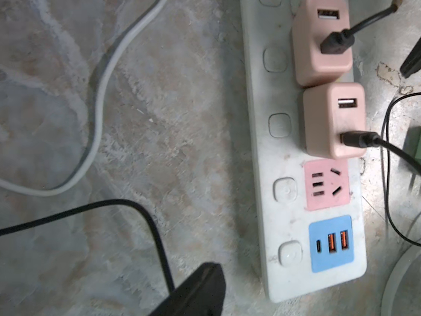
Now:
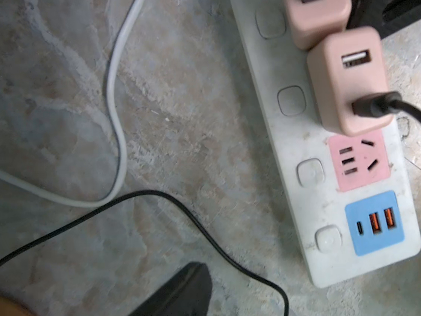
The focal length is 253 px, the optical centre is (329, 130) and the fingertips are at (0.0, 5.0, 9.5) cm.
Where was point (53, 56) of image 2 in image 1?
[45, 36]
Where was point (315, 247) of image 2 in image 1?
[277, 260]
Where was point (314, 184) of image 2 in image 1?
[286, 200]
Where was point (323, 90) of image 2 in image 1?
[315, 121]
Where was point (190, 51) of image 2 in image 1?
[190, 65]
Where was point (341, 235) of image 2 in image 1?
[302, 251]
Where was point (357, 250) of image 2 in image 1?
[313, 267]
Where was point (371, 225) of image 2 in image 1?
[328, 244]
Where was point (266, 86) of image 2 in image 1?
[261, 109]
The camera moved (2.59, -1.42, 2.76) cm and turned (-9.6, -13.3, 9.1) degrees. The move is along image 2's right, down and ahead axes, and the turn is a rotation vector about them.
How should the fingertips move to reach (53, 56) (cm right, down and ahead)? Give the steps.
In image 1: (45, 36)
Lens distortion: small
With the camera's turn undone = (45, 36) rotated by (9.6, 13.3, -9.1) degrees = (129, 46)
Disparity in x = 129 - 53 = 76 px
Pixels from centre = 129 - 329 = -200 px
Depth = (focal length · move right - pixels from centre · move ahead) / disparity = (253 · 2.59 - (-200) · 2.76) / 76 = (655.27 - (-552)) / 76 = 1207.27 / 76 = 15.9 cm
Right of the camera ≈ -17.4 cm
Down from the camera ≈ -4.4 cm
From the fingertips = (right, down, depth) - fingertips = (-17.4, -4.4, 15.9) - (0.0, 5.0, 9.5) = (-17.4, -9.4, 6.4) cm
Between the fingers? no
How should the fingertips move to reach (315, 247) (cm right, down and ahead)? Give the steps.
In image 1: (277, 260)
Lens distortion: small
With the camera's turn undone = (277, 260) rotated by (9.6, 13.3, -9.1) degrees = (354, 211)
Disparity in x = 354 - 315 = 39 px
Pixels from centre = 354 - 329 = 25 px
Depth = (focal length · move right - pixels from centre · move ahead) / disparity = (253 · 2.59 - 25 · 2.76) / 39 = (655.27 - 69) / 39 = 586.27 / 39 = 15.0 cm
Right of the camera ≈ -0.8 cm
Down from the camera ≈ 6.5 cm
From the fingertips = (right, down, depth) - fingertips = (-0.8, 6.5, 15.0) - (0.0, 5.0, 9.5) = (-0.8, 1.5, 5.5) cm
Between the fingers? no
